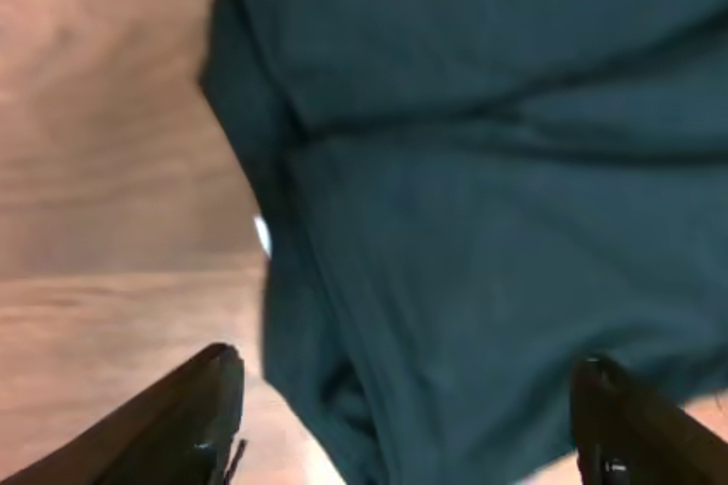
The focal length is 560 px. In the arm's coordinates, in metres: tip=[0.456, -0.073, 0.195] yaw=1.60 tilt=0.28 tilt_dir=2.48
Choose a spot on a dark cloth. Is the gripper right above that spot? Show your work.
Dark cloth: pixel (525, 122)
Where the gripper would land: (339, 152)
Offset right in the picture ≈ 0.098 m
Offset up in the picture ≈ 0.013 m
Picture right, in the arm's axes = (cos(yaw), sin(yaw)) = (cos(1.60), sin(1.60)) = (-0.029, 1.000)
Picture up, in the arm's axes = (-sin(yaw), cos(yaw)) = (-1.000, -0.029)
Move = offset right × picture right + offset up × picture up = 0.098 × (-0.029, 1.000) + 0.013 × (-1.000, -0.029) = (-0.016, 0.098) m
Target = tip + move = (0.456, -0.073) + (-0.016, 0.098) = (0.440, 0.025) m
Distance to move = √((-0.016)² + 0.098²) = 0.099 m
Lined up (within 0.02 m)? 0.099 ≥ 0.02, so no
